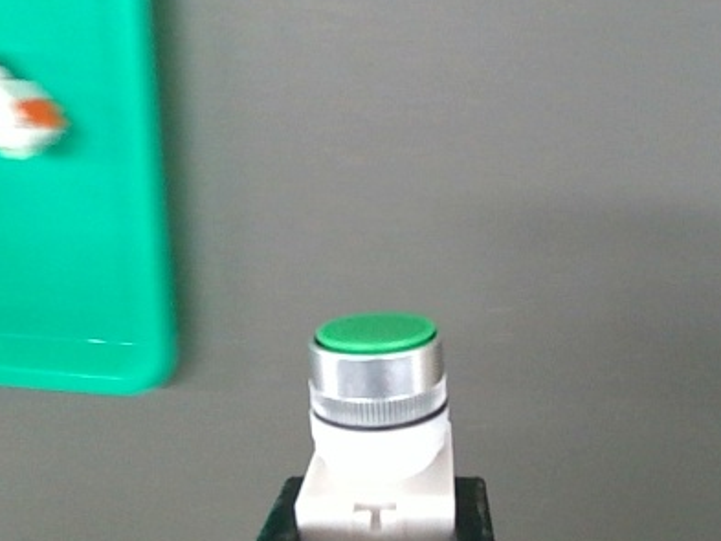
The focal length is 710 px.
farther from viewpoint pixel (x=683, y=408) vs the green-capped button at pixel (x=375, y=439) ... pixel (x=683, y=408)
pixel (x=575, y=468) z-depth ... 47.6 cm
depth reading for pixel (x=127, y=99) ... 41.8 cm
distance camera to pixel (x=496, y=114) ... 41.2 cm
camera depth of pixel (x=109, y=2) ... 43.1 cm
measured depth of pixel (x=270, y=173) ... 44.8 cm
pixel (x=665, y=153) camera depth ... 40.1 cm
